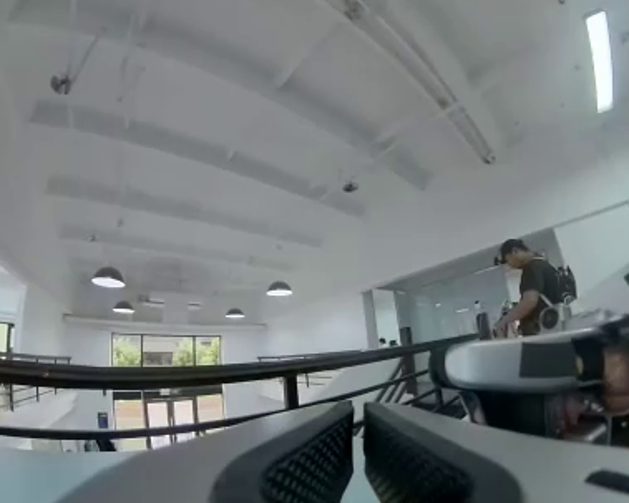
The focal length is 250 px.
<question>depth of point <355, 321>
(Unit: meters) Use a full sentence.</question>
<answer>The scene depth at point <355, 321> is 5.12 m.</answer>
<question>depth of point <311, 284>
(Unit: meters) Use a full sentence.</question>
<answer>Point <311, 284> has a depth from the camera of 6.40 m.</answer>
<question>Along the viewing direction, how far away is point <354, 173>? (Unit: meters) Use a full sentence.</question>
<answer>From the viewpoint of this photo, point <354, 173> is 3.86 m away.</answer>
<question>Find the depth of point <269, 214>. (Unit: meters) Use a full sentence.</question>
<answer>In this image, the depth of point <269, 214> is roughly 5.11 m.</answer>
<question>In this photo, does point <540, 196> lie less than 5 m from the point the shot was taken from?</question>
<answer>Yes</answer>
